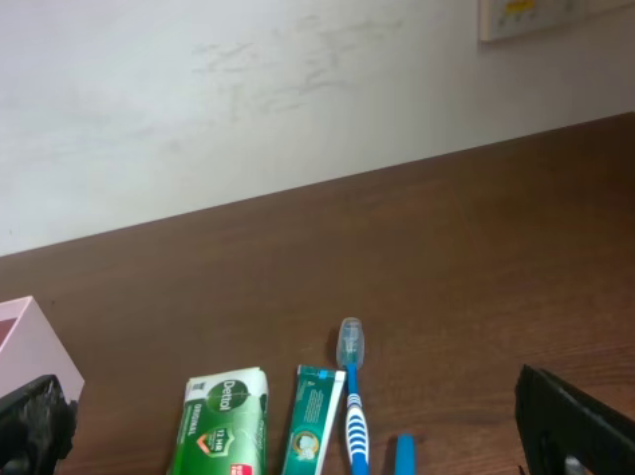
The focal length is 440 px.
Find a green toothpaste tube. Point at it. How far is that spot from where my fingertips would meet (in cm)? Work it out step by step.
Where the fingertips would meet: pixel (272, 398), depth ≈ 9.5 cm
Green toothpaste tube: pixel (318, 390), depth ≈ 29.1 cm
Forward = object depth − fingertip depth = 29.1 − 9.5 = 19.6 cm
Right of the fingertips ≈ 3.0 cm
Down from the fingertips ≈ 6.6 cm
Distance = √(forward² + right² + down²) = √(19.6² + 3.0² + 6.6²) = 20.9 cm
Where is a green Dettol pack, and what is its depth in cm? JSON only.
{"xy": [219, 455], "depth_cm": 24.2}
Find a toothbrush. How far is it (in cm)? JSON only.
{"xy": [350, 341], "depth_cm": 31.1}
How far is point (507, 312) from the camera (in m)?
0.33
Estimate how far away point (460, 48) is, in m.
0.56
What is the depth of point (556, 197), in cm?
46.4
